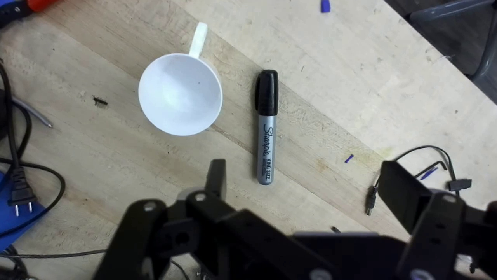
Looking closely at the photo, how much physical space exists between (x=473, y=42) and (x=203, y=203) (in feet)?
5.223

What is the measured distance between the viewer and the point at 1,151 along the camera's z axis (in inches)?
13.83

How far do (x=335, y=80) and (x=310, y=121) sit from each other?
0.057 meters

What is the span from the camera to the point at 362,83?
34.3 centimetres

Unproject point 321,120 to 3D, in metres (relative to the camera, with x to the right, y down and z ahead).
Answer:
(0.089, -0.026, 0.355)

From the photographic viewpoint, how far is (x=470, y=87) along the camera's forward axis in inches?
13.86

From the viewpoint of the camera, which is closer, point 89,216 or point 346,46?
point 346,46

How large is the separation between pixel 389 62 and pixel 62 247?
493 mm

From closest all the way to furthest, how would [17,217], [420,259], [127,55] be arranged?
[420,259] < [127,55] < [17,217]

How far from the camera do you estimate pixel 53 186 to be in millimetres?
366

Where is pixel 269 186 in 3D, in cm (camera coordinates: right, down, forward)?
(2.5, 6.0, 38.2)

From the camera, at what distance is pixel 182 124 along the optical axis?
28.0 cm

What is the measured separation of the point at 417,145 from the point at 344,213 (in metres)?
0.132

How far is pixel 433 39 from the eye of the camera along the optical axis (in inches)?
48.86

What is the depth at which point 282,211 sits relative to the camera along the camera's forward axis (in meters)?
0.396

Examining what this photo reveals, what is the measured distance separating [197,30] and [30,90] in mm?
223

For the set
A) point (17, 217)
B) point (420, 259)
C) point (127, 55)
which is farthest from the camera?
point (17, 217)

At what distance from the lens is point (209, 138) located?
1.164 ft

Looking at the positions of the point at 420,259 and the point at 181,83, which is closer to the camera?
the point at 420,259

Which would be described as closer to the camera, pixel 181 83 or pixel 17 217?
pixel 181 83

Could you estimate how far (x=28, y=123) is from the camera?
336 millimetres

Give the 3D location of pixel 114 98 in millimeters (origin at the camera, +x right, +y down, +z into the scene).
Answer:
(-158, -49, 333)

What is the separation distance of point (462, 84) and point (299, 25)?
217mm
